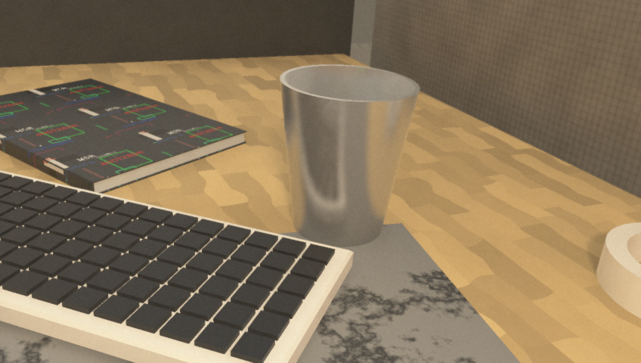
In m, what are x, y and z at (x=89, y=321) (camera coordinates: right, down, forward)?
(-0.115, 0.069, 0.307)

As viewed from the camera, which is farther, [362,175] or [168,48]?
[168,48]

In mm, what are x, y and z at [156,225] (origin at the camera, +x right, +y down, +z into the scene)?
(-105, 28, 396)

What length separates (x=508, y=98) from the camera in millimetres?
743

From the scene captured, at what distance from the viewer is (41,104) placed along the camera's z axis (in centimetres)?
61.3

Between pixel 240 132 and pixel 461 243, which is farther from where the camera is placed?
pixel 240 132

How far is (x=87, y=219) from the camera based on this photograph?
15.53 inches

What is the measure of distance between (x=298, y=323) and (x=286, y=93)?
0.478 ft

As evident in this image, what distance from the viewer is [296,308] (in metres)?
0.323

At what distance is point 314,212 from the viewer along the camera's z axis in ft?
1.342

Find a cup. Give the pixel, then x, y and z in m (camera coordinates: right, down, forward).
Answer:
(344, 147), at (0.015, -0.021, 0.378)

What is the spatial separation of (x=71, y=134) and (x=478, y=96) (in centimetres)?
49.4

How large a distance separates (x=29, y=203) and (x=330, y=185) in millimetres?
201

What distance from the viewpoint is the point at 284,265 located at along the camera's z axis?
360 mm

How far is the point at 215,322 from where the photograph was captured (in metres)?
0.311

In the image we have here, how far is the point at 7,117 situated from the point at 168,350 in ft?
1.257

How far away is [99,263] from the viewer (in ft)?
1.146

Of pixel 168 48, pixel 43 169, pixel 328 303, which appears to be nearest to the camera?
pixel 328 303
